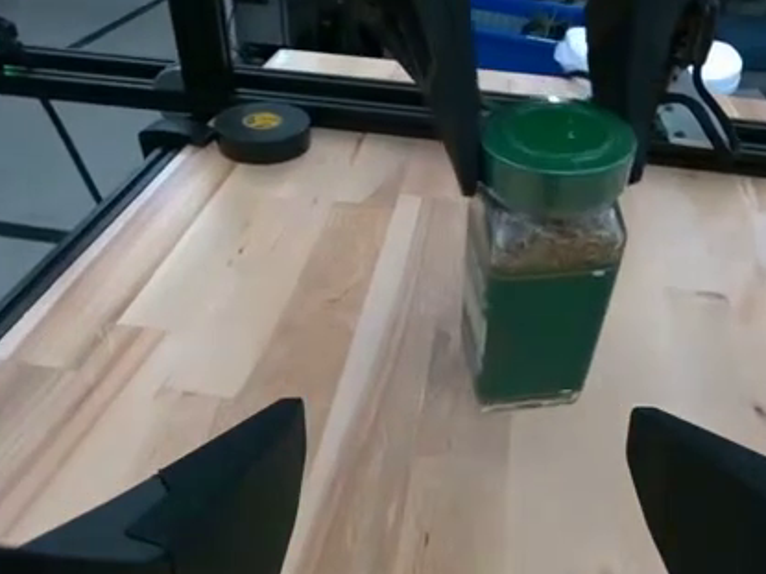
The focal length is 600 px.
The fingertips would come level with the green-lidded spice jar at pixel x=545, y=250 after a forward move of 8 centimetres.
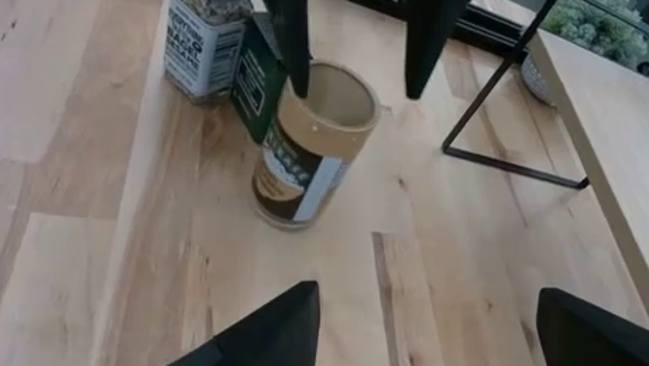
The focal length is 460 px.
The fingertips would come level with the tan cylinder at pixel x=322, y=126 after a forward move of 16 centimetres.
